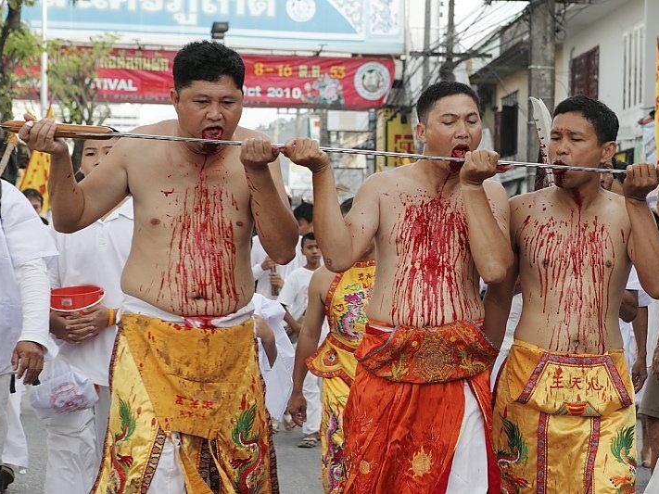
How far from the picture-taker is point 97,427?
18.5ft

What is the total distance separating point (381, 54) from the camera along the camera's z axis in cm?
2446

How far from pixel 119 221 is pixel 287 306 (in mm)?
3751

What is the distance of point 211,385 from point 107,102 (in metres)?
21.2

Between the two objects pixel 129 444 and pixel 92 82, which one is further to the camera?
pixel 92 82

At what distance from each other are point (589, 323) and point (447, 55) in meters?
16.8

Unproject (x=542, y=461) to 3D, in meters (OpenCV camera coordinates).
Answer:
(0.83, 0.83, 4.16)

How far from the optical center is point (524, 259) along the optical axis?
4.32 metres

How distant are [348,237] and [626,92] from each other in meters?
16.0

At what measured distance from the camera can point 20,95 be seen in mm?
19380

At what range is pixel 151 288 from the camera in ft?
13.4

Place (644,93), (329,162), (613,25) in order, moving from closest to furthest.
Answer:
(329,162)
(644,93)
(613,25)

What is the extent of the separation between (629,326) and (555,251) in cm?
486

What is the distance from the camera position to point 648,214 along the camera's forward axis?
158 inches

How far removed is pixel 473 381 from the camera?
4.12m

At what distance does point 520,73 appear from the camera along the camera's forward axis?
82.2 feet

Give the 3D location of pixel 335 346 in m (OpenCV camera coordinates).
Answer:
(0.03, 0.55, 5.97)

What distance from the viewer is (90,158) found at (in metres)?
5.84

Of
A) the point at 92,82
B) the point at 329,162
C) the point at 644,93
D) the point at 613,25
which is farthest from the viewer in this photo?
the point at 92,82

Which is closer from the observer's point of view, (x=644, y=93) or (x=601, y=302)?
(x=601, y=302)

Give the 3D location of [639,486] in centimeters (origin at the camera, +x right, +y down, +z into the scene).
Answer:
(211, 163, 733)

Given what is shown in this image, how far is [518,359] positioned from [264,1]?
21503 millimetres

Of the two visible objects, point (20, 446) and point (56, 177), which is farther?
point (20, 446)
